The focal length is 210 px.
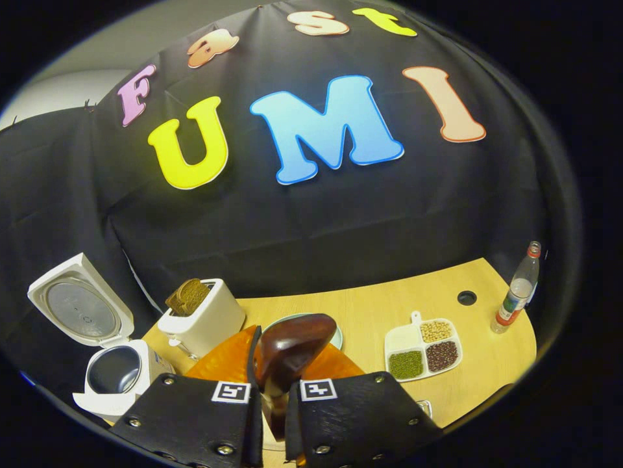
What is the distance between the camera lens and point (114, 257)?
0.591 m

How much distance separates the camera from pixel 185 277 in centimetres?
64.9

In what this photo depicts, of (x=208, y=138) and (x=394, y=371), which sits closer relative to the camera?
(x=394, y=371)

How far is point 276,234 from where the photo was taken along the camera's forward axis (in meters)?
0.552

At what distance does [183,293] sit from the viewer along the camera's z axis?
1.228 feet

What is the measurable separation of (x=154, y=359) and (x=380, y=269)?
0.598 meters

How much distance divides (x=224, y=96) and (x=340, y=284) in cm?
70.1

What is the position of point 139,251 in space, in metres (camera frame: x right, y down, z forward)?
(-0.696, 0.082, 0.635)

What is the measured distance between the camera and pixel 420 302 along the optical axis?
0.437m

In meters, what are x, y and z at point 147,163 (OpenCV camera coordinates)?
(-0.544, -0.286, 0.511)

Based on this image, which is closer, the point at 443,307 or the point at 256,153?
the point at 443,307

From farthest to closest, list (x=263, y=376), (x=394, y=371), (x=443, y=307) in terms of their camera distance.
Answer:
1. (x=443, y=307)
2. (x=394, y=371)
3. (x=263, y=376)

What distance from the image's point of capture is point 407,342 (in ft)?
1.096

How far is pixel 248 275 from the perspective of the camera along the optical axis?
0.613 meters

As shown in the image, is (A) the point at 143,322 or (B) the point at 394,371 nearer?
(B) the point at 394,371

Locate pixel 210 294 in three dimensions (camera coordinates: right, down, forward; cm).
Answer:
(-23.1, 16.3, 42.8)

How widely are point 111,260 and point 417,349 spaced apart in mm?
1105

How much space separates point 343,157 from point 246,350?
0.473m

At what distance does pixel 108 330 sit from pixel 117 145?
792 millimetres

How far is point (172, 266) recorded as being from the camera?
0.640 meters

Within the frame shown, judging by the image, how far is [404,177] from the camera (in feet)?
1.478

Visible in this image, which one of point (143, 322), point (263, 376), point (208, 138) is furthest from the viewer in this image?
point (143, 322)

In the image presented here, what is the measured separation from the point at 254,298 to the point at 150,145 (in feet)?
2.313
